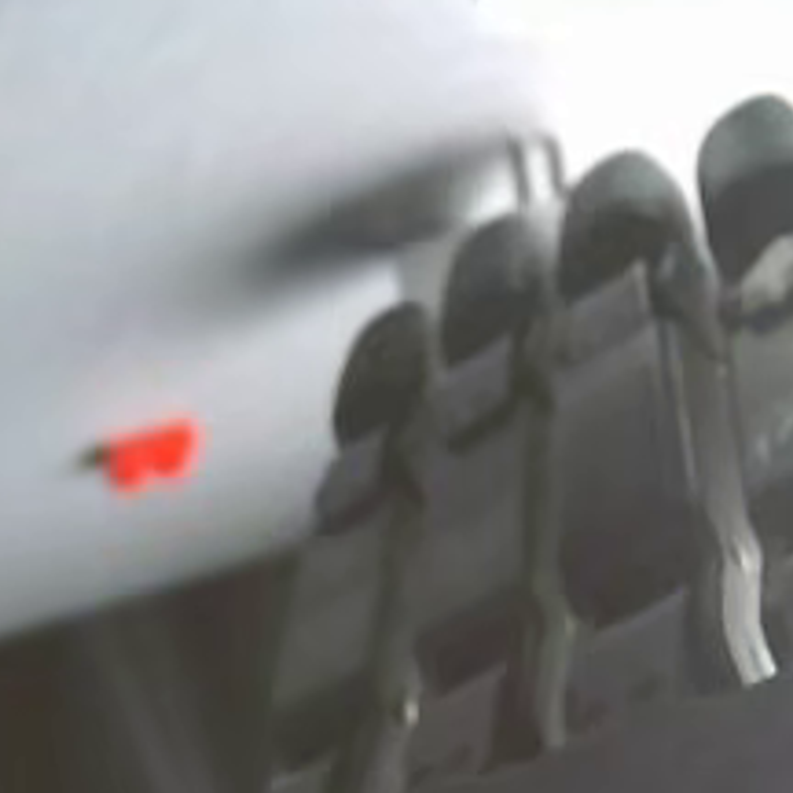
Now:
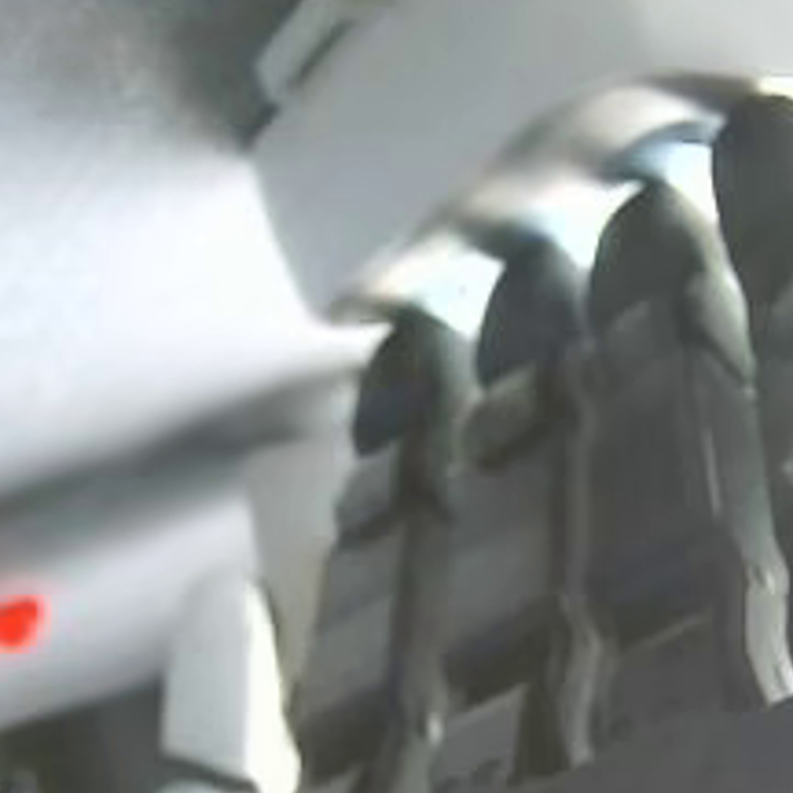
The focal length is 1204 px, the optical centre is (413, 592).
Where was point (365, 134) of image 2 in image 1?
out of view
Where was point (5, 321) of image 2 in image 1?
[161, 51]
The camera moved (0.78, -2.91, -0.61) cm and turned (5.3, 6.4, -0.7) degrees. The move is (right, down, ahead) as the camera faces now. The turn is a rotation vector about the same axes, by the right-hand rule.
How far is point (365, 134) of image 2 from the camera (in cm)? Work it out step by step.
Same point in image 1: out of view, so can't triangulate
Depth by eye ≈ 18.9 cm
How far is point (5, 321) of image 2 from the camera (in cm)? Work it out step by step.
Same point in image 1: (161, 51)
Lens distortion: small
Corrected for the turn = (161, 51) rotated by (-5.3, -6.4, 0.7) degrees = (35, 163)
Shift in y = 163 − 321 = -158 px
Pixels from centre = 163 − 592 = -429 px
Depth = (focal length × move down − pixels from centre × move ahead) ÷ shift = (1204 × (-2.91) − (-429) × (-0.61)) ÷ (-158) = (-3503.64 − 261.69) ÷ (-158) = -3765.33 ÷ (-158) = 23.8 cm
